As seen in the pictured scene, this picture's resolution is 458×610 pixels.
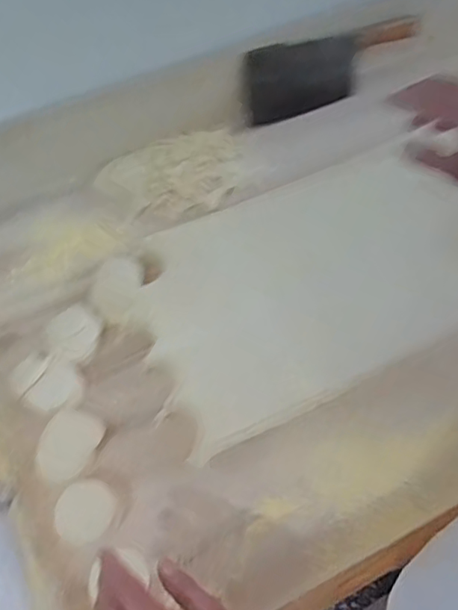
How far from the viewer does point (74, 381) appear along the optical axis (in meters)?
0.634

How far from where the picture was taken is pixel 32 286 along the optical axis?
722 mm

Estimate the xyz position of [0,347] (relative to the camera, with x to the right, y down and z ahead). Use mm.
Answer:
(-284, 53, 673)

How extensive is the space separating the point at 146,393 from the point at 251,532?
19.1 cm

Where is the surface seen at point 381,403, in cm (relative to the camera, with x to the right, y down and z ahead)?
(17.7, 11.5, 65.2)

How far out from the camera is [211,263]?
0.699 m

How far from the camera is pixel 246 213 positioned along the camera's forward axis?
74.2cm

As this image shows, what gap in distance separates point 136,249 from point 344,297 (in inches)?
10.87

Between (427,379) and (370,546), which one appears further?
(427,379)

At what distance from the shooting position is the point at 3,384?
0.642 meters

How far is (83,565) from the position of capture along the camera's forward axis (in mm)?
553

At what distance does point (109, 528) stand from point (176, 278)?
0.300 meters

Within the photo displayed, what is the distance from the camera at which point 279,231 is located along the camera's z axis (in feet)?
2.423

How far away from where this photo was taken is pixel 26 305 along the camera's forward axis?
70.5cm

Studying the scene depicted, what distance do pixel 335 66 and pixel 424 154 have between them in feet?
1.456

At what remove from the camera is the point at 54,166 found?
0.781 metres

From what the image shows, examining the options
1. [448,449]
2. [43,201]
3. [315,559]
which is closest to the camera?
[315,559]

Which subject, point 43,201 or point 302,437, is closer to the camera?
point 302,437

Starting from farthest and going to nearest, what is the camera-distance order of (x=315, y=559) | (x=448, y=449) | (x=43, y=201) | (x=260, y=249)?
(x=43, y=201) → (x=260, y=249) → (x=448, y=449) → (x=315, y=559)

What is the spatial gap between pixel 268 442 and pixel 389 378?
167mm

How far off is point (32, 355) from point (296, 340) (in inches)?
12.64

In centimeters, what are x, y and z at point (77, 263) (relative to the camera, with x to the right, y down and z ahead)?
(-20.8, -5.7, 74.4)

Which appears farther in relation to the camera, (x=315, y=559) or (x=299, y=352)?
(x=299, y=352)
